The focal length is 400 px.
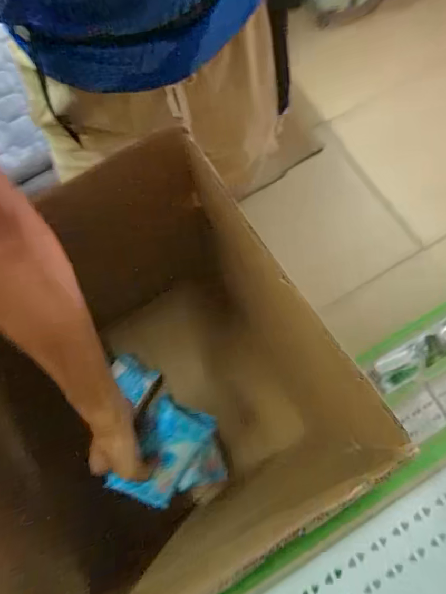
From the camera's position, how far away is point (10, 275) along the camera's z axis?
0.33 meters

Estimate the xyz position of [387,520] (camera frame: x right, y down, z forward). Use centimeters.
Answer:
(15.4, 20.9, 37.4)

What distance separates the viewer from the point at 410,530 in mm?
371

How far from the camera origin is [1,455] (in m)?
0.58

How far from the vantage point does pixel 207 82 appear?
1.774 feet

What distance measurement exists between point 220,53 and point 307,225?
1087mm

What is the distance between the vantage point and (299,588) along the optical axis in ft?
1.18

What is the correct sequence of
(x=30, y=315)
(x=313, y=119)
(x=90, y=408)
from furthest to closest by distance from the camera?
(x=313, y=119)
(x=90, y=408)
(x=30, y=315)

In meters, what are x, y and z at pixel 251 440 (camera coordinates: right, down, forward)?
(0.057, 0.284, 0.790)

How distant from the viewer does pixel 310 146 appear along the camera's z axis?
1.50 metres

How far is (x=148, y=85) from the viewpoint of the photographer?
526 mm

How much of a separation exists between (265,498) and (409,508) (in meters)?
0.41

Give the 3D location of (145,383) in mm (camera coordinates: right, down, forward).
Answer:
(-150, 168, 775)

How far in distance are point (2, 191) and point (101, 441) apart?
29.7 cm

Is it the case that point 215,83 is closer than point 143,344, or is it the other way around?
point 215,83

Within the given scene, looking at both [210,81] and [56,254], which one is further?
[210,81]

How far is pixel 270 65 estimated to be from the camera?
584 millimetres

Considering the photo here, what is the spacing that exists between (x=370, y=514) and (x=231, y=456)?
44.0cm

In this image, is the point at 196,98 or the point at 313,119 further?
the point at 313,119

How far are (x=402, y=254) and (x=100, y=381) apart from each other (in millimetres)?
1342

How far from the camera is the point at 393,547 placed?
368 mm

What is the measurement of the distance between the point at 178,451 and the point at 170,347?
0.31m

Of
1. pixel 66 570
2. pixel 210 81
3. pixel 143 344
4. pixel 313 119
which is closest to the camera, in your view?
pixel 210 81
